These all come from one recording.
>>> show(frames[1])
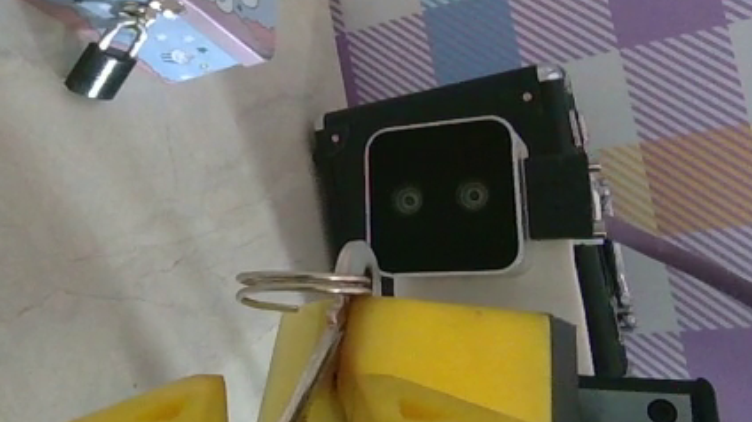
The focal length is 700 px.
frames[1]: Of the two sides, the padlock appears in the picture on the left.
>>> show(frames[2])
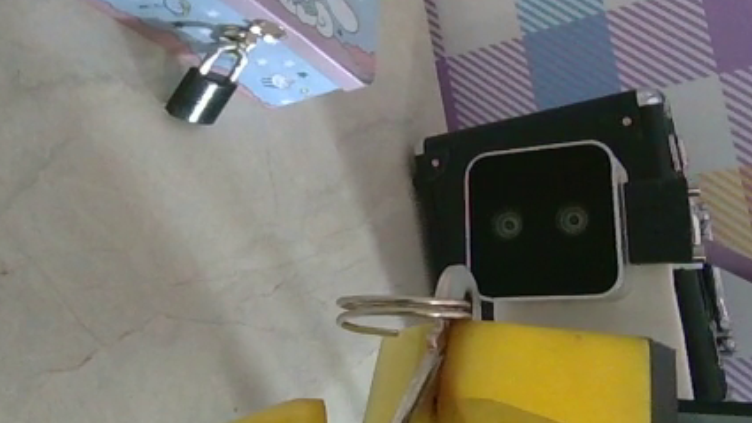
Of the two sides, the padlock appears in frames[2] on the left.
